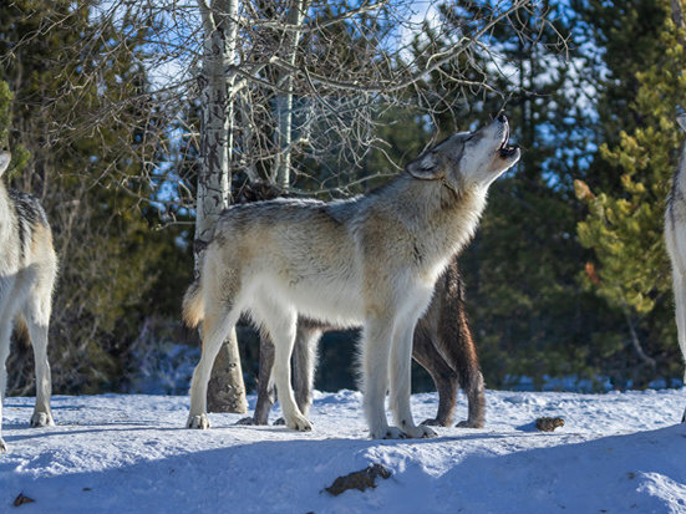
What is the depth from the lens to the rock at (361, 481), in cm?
455.5
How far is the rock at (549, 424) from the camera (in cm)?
735.2
